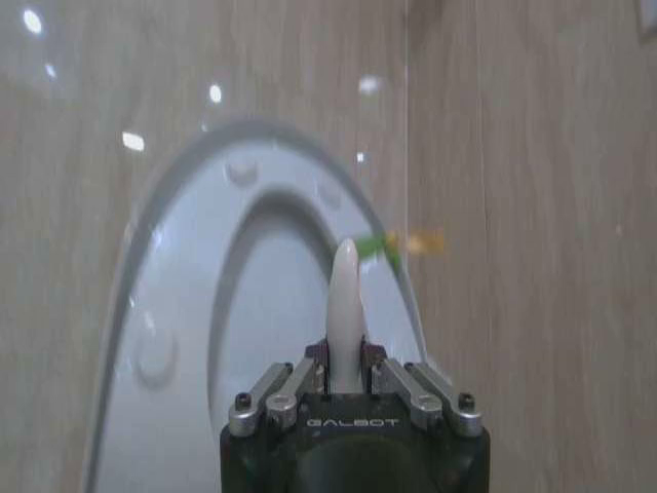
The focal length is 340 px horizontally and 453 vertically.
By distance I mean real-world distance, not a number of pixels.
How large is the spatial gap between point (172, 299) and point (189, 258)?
0.131ft

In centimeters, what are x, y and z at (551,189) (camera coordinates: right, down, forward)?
(41.1, -8.4, 61.1)

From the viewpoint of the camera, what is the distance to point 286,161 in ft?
1.58

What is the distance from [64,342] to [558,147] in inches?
34.88

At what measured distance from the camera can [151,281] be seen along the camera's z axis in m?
0.33

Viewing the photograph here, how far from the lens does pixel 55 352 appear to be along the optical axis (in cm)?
51.4

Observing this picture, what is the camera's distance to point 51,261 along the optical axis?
1.755 ft

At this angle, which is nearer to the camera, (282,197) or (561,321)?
(282,197)

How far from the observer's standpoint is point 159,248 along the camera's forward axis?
0.35 metres

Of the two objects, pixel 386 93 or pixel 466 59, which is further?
pixel 386 93

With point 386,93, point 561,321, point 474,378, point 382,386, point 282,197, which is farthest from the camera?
point 386,93

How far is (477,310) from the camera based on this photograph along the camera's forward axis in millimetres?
718

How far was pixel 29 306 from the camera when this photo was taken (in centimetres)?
51.2

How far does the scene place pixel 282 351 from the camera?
1.415 ft

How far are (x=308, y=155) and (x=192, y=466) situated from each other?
1.122 ft

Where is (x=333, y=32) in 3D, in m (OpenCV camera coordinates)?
(0.007, -0.440, 0.891)

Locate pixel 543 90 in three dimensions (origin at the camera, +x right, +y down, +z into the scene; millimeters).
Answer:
(421, -236, 649)

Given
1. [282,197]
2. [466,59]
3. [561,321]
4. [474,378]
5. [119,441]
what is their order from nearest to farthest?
[119,441] < [282,197] < [561,321] < [474,378] < [466,59]

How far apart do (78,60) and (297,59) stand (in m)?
0.45

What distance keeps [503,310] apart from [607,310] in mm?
175

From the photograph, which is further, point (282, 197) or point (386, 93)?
point (386, 93)

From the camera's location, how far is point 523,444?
0.60 meters

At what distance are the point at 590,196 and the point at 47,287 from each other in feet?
2.94
